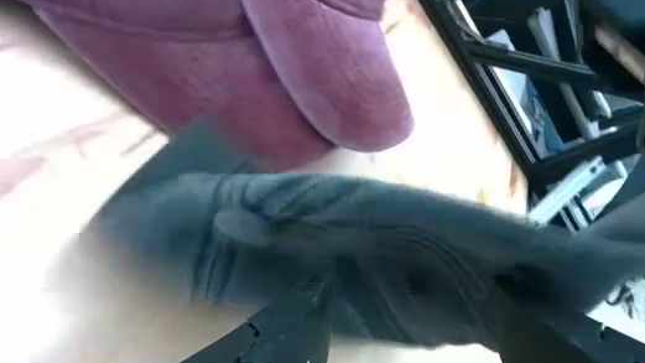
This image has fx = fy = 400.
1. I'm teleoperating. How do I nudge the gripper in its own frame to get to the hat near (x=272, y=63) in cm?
6.2 centimetres left / 6.1 centimetres up / 11.2 centimetres forward
